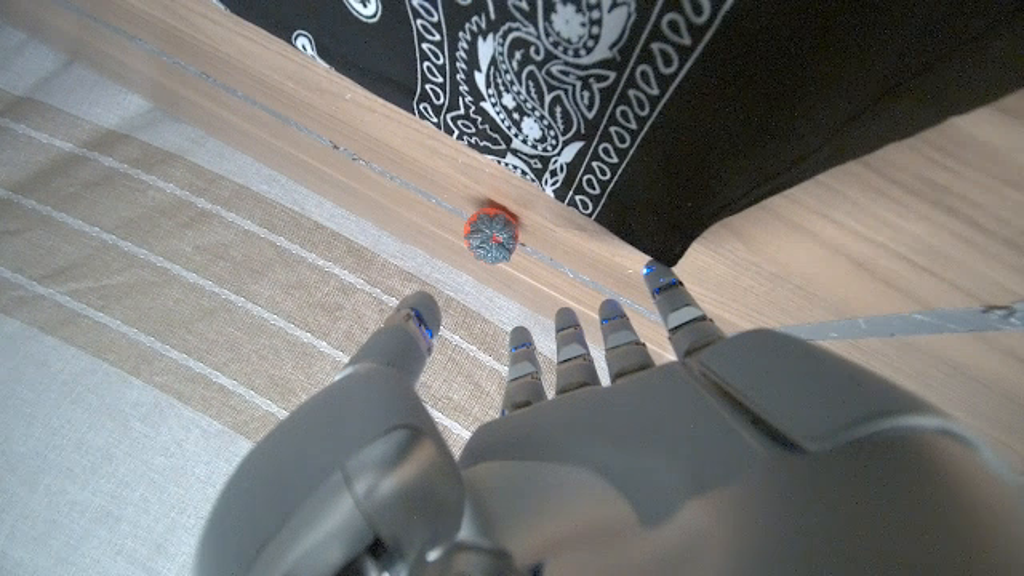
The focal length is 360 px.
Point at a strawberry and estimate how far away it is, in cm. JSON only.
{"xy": [492, 234], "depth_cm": 26.6}
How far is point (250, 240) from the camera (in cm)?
57.7
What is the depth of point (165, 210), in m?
0.581
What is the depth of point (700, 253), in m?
0.202
